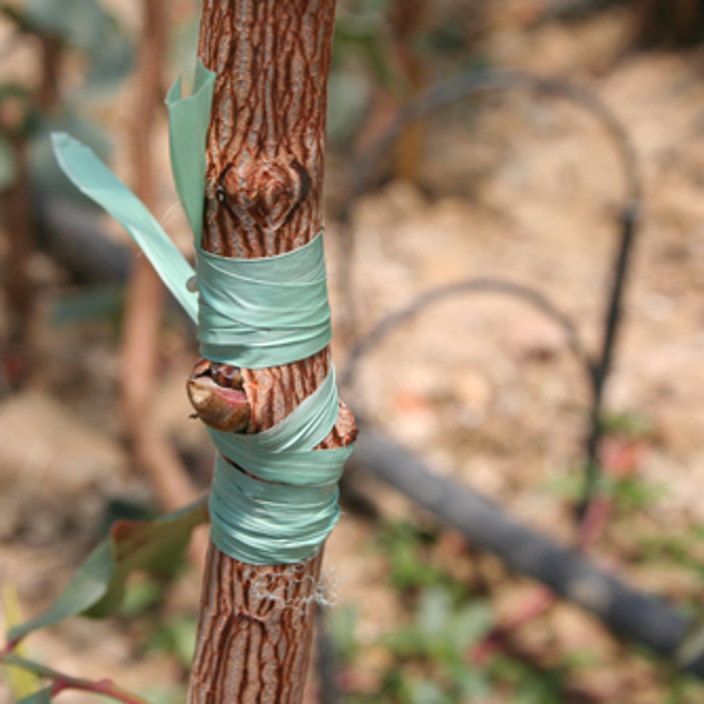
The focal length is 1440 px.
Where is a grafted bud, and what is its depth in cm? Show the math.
Location: (220, 397)
Endpoints: (199, 361), (241, 431)
Span in pixels = sqrt((241 - 199)**2 + (431 - 361)**2) = 82 px
Real span ~ 1.4 cm
Distance = focal length * real span / span in pixels = 1440 * 1.4 / 82 = 24.6 cm
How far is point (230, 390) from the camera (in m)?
0.257
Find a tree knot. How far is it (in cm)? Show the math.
Location: (264, 188)
Endpoints: (218, 194), (310, 184)
Span in pixels = sqrt((310 - 218)**2 + (194 - 184)**2) = 93 px
Real span ~ 1.6 cm
Distance = focal length * real span / span in pixels = 1440 * 1.6 / 93 = 24.8 cm
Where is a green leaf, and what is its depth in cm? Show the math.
Location: (119, 565)
Endpoints: (11, 641), (205, 504)
Span in pixels = sqrt((205 - 11)**2 + (641 - 504)**2) = 237 px
Real span ~ 5.2 cm
Distance = focal length * real span / span in pixels = 1440 * 5.2 / 237 = 31.6 cm
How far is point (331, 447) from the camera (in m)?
0.271
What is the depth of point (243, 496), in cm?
27.0
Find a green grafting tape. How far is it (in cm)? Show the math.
Location: (239, 338)
Endpoints: (167, 98), (310, 553)
Span in pixels = sqrt((310 - 167)**2 + (553 - 98)**2) = 477 px
Real span ~ 8.8 cm
Distance = focal length * real span / span in pixels = 1440 * 8.8 / 477 = 26.6 cm
